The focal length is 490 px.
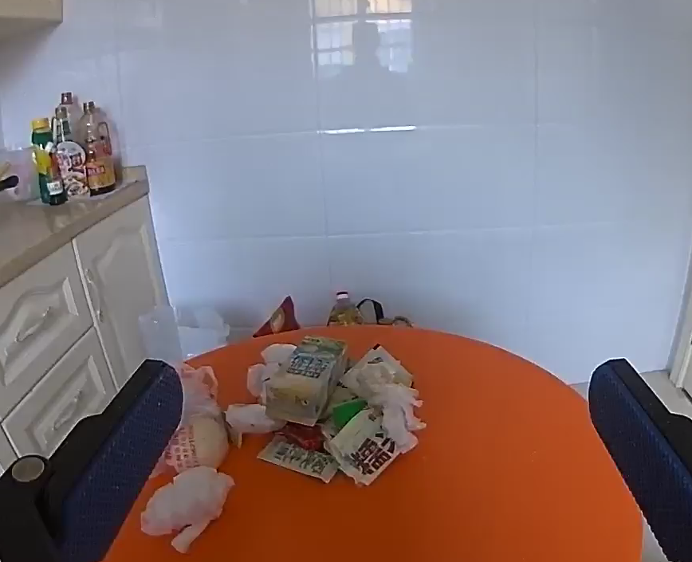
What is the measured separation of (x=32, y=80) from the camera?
1314 millimetres

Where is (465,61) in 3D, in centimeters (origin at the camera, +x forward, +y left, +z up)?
(124.4, -33.1, 60.7)

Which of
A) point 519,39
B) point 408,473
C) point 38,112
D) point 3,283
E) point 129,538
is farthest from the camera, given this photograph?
point 38,112

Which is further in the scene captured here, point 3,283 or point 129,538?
point 3,283

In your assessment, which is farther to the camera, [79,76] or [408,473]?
[79,76]

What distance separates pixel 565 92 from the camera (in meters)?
1.254

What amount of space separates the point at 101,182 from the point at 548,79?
52.33 inches

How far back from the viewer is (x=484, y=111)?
51.10 inches

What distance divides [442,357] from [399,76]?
3.053ft

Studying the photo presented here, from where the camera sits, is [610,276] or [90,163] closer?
[90,163]

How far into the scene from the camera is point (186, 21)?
123.6cm

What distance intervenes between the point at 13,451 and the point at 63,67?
46.04 inches

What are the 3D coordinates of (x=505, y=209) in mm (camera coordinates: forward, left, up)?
(1409, -478, 210)

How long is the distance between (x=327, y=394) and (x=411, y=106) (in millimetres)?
1027

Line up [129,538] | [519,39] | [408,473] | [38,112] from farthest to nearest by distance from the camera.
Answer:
[38,112], [519,39], [408,473], [129,538]

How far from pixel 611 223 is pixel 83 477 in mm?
1614

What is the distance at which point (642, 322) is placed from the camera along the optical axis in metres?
1.538

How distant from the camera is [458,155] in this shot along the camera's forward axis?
1.355 meters

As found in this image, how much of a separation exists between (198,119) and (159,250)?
450 mm

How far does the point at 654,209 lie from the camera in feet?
4.501

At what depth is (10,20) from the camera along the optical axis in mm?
1030

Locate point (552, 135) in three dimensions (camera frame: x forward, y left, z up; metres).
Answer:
(1.310, -0.605, 0.420)

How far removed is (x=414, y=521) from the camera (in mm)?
397
